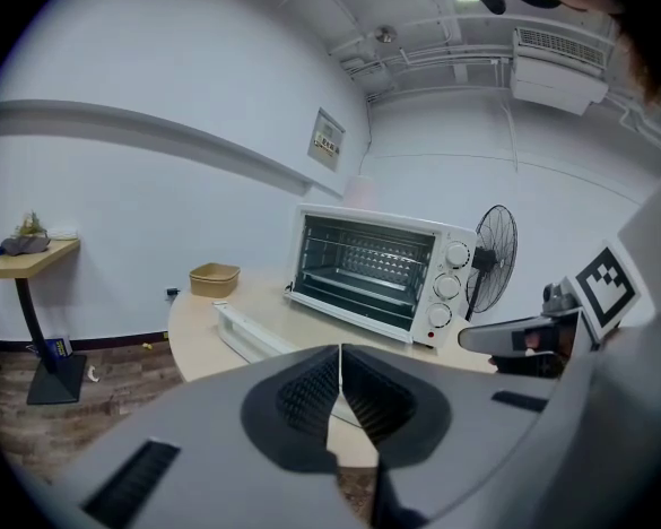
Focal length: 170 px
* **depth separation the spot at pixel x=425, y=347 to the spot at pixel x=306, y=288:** 14.1 cm
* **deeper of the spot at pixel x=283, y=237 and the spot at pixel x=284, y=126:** the spot at pixel x=283, y=237
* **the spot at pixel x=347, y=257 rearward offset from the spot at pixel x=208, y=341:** 39.1 cm
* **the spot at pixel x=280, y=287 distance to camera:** 55.4 cm
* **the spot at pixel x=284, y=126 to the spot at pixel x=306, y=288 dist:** 130.4 cm
